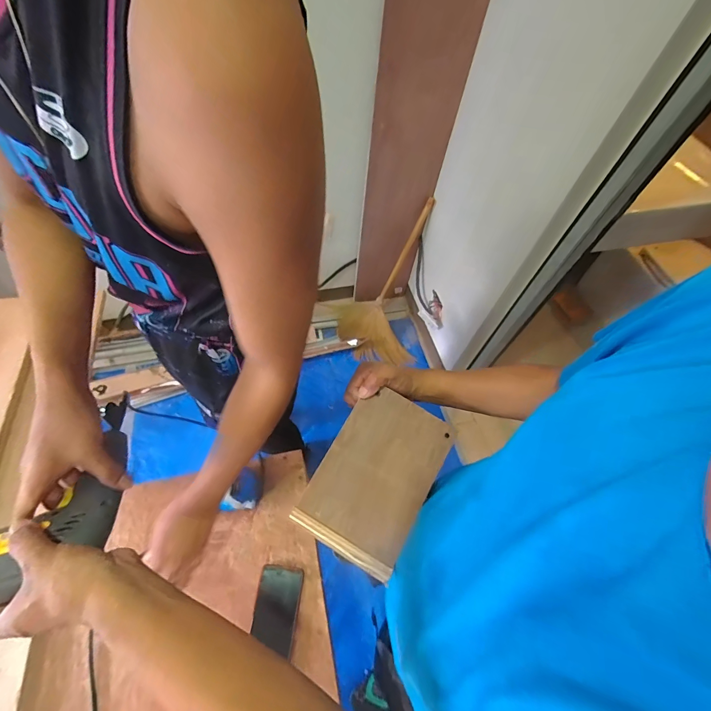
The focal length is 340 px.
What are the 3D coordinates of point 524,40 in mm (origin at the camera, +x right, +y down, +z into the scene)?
(258, -480, 512)

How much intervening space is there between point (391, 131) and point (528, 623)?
1.286m

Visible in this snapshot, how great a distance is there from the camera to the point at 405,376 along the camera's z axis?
0.498m

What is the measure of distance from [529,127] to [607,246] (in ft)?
1.613

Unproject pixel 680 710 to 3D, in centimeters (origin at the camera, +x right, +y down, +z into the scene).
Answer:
(12.4, 13.6, 12.8)

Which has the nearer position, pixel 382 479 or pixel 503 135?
pixel 382 479

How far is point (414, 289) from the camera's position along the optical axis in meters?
1.795

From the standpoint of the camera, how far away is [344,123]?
1076 millimetres

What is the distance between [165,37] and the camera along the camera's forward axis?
17.2 centimetres

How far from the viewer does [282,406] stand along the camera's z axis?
0.431 m

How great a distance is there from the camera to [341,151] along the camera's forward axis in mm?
1182

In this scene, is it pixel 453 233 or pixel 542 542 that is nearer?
pixel 542 542

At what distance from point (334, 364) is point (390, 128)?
994 mm

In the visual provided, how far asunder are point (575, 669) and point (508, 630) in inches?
2.18

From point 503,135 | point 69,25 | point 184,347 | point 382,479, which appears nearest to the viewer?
point 69,25

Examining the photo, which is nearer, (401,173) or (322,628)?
(322,628)

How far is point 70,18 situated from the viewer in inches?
7.17

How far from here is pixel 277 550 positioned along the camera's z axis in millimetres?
618

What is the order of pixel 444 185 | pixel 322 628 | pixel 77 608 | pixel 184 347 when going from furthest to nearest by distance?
pixel 444 185 → pixel 322 628 → pixel 184 347 → pixel 77 608

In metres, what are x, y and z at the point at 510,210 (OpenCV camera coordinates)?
(0.550, -0.512, 1.190)

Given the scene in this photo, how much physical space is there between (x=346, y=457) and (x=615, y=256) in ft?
5.400

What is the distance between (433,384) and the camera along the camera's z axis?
50.9cm

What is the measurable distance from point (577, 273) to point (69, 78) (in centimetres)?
183.0
